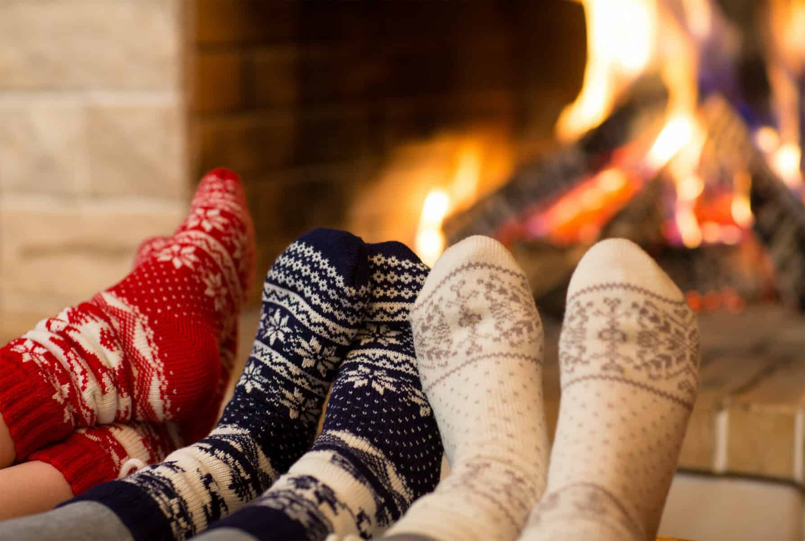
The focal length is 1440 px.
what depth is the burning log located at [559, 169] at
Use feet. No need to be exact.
~6 ft
